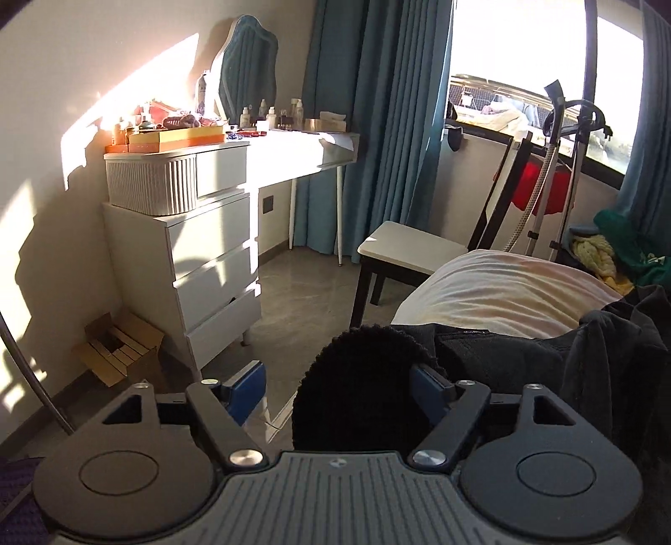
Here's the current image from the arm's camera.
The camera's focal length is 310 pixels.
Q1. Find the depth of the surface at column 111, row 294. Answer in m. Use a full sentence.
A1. The camera is separated from the surface at column 111, row 294 by 0.935 m.

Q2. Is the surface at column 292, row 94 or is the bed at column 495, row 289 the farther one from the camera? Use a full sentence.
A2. Comparing how far the surface at column 292, row 94 and the bed at column 495, row 289 are from the camera, the farther is the surface at column 292, row 94.

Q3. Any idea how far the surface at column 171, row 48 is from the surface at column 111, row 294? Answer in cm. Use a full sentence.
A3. The distance from the surface at column 171, row 48 to the surface at column 111, row 294 is 96.7 cm.

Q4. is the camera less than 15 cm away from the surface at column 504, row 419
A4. Yes

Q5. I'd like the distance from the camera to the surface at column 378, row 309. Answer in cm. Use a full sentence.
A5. Measured from the camera, the surface at column 378, row 309 is 161.4 cm away.

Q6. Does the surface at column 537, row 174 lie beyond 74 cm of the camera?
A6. Yes

